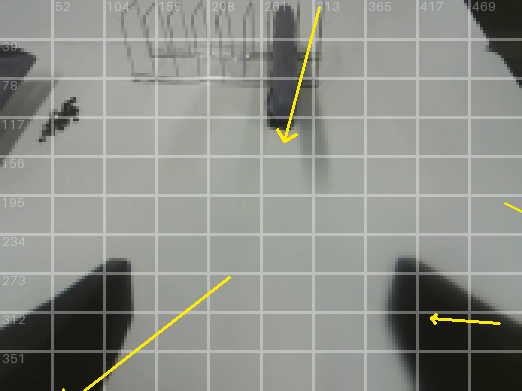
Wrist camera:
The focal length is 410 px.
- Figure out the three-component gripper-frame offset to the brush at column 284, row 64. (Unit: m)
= 0.036 to the right, then 0.028 up, then 0.412 forward
